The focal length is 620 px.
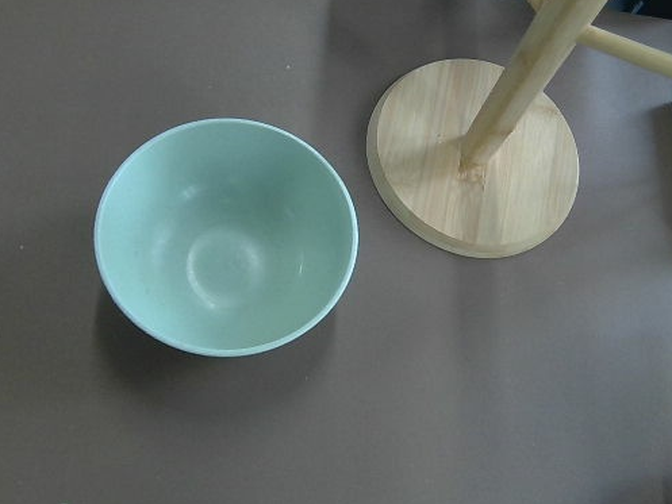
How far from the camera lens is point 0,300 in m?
0.355

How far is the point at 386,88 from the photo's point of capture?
44.1cm

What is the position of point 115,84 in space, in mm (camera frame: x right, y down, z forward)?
(-143, -109, 414)

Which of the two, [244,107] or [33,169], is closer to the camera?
[33,169]

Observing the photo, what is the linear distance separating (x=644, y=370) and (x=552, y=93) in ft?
0.684

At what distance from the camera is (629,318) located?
40.1cm

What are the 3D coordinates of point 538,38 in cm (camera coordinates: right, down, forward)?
(10.1, -10.6, 30.8)

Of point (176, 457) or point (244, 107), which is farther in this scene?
point (244, 107)

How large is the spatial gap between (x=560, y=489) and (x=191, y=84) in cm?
34.3

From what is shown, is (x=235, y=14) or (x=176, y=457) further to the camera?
(x=235, y=14)

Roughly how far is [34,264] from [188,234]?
0.088m

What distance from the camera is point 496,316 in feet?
1.278

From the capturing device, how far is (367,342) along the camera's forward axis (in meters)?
0.373

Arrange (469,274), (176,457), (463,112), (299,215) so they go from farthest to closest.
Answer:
(463,112)
(469,274)
(299,215)
(176,457)

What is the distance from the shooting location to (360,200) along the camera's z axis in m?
0.406

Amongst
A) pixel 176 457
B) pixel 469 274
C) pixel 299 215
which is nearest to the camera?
pixel 176 457

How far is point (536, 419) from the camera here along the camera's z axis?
0.369 metres

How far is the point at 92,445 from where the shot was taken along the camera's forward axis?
0.334 m

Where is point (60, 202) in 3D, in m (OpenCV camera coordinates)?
(-0.164, -0.030, 0.380)

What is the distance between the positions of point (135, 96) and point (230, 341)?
185 mm

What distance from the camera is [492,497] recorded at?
34.9 cm

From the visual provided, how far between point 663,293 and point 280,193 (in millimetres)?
263

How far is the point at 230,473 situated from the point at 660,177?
1.171 ft
